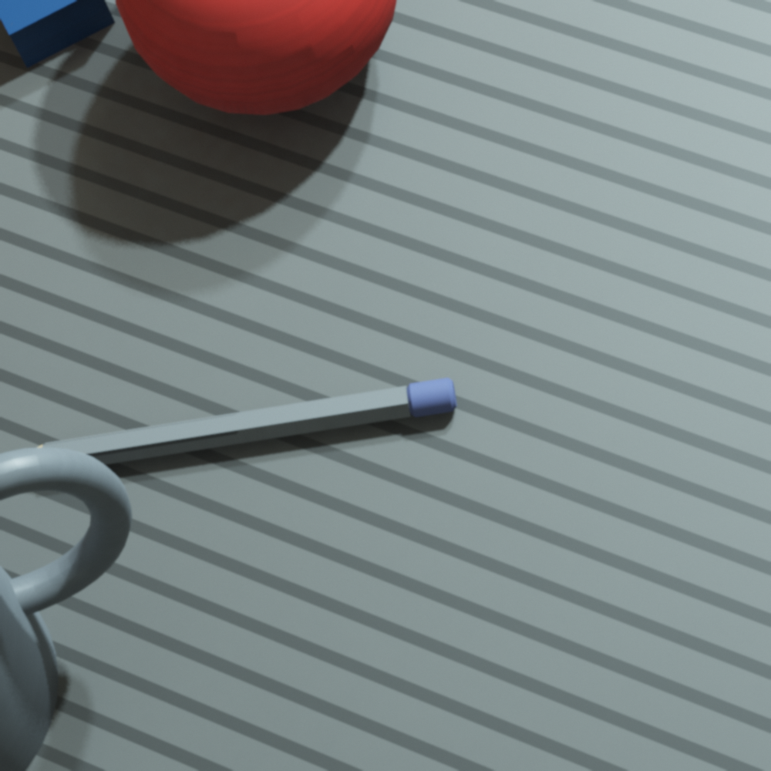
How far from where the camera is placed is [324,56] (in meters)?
0.671

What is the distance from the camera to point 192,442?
673mm

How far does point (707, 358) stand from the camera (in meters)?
0.668

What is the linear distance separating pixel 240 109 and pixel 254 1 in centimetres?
3.9

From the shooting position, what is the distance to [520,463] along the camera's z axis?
664 millimetres

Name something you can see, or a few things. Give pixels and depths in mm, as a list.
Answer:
- pencil [267, 422]: 670 mm

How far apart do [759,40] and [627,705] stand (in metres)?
0.189

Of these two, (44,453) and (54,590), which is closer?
(44,453)

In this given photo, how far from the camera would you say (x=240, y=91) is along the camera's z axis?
67.6 cm

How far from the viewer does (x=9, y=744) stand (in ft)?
2.083

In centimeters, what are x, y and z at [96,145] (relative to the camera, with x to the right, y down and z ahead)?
(-8.0, -6.6, 72.0)

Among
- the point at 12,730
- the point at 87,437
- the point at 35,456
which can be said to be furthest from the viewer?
the point at 87,437

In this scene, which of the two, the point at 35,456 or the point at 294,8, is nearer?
the point at 35,456

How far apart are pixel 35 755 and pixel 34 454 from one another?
0.344 feet

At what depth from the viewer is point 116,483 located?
605 millimetres

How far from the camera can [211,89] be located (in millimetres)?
677

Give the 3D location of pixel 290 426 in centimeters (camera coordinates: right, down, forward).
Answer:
(-2.5, 1.1, 67.0)

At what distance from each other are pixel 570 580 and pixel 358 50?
0.149 m
